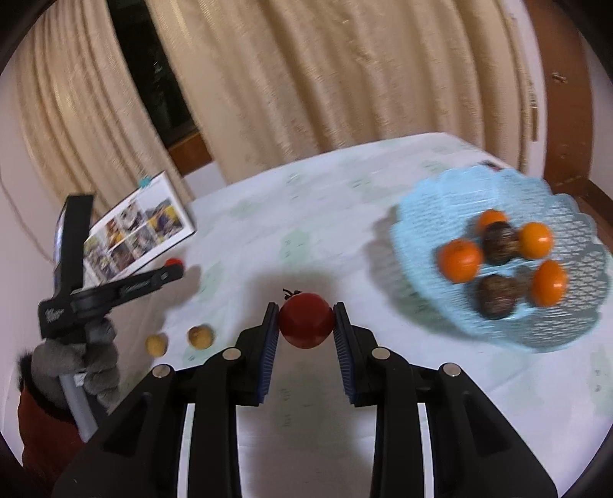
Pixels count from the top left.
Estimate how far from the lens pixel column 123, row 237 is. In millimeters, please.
That's 384 mm.
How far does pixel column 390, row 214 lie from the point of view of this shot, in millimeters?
It's 278 mm away.
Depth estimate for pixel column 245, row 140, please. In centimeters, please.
The depth is 65 cm.
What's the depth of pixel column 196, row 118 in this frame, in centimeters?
I'd say 52 cm.
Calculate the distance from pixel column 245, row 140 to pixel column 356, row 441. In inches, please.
Roughly 29 in.
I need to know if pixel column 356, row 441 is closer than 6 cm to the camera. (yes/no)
No.
